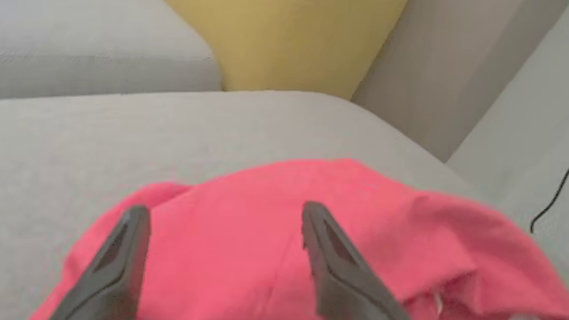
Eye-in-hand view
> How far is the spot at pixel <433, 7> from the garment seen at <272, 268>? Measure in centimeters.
About 79.4 centimetres
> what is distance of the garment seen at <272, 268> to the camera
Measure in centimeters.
About 16.9 centimetres
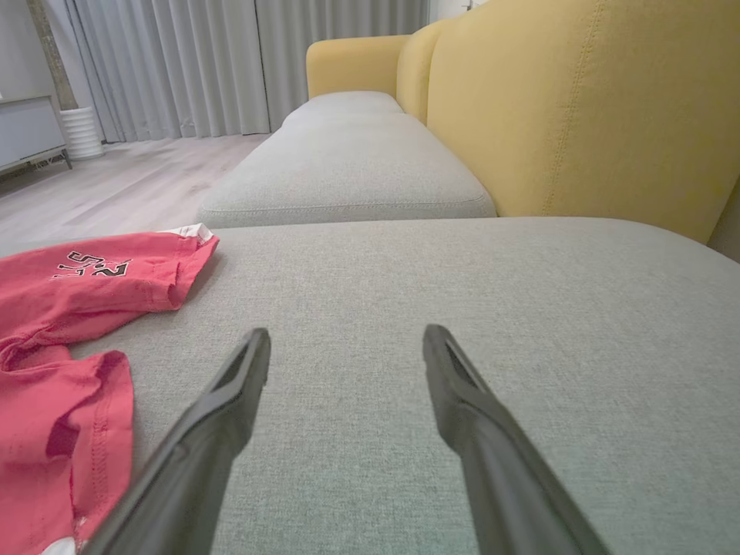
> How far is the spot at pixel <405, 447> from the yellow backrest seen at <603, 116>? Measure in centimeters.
About 55.9 centimetres
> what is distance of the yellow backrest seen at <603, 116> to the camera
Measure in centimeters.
About 55.0 centimetres
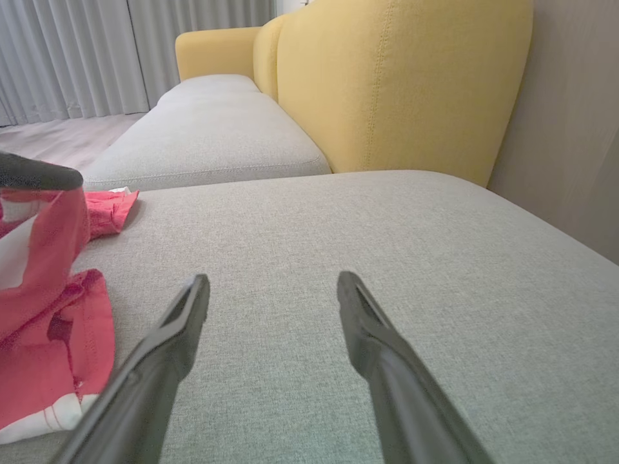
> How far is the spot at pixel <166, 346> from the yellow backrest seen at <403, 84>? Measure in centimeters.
About 62.4 centimetres
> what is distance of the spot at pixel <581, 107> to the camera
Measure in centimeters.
About 56.2 centimetres
